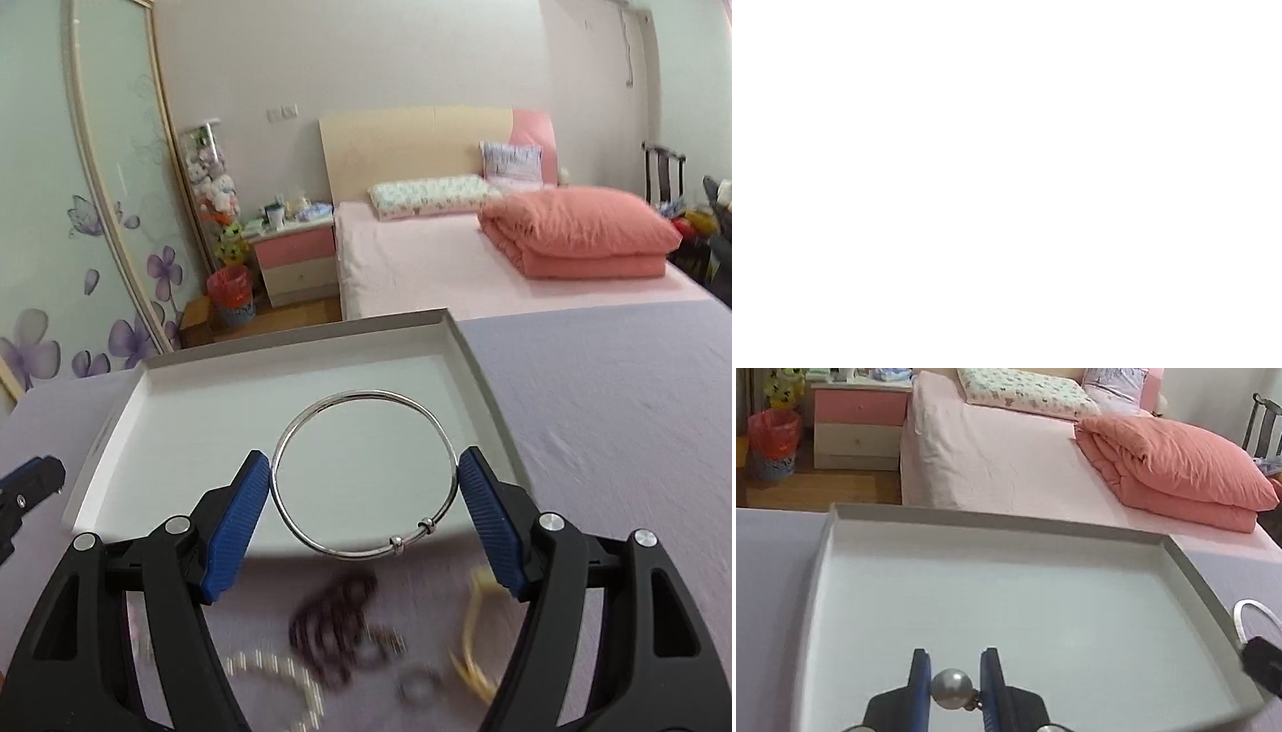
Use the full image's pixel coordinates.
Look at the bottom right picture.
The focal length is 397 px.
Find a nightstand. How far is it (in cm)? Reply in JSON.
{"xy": [861, 416], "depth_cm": 170.0}
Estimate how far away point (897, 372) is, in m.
1.720
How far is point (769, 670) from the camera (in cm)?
21.2
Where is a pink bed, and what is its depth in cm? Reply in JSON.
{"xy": [1022, 454], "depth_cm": 129.5}
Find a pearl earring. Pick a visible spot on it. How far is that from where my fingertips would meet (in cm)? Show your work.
Where the fingertips would meet: pixel (955, 668), depth ≈ 13.1 cm
Pearl earring: pixel (950, 689), depth ≈ 11.9 cm
Ahead = object depth - fingertip depth = 11.9 - 13.1 = -1.2 cm
Right of the fingertips ≈ -0.1 cm
Down from the fingertips ≈ 0.4 cm
Straight-line distance = sqrt(ahead^2 + right^2 + down^2) = sqrt((-1.2)^2 + (-0.1)^2 + 0.4^2) = 1.3 cm
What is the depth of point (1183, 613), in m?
0.319
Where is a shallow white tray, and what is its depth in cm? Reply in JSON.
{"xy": [1208, 595], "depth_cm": 30.0}
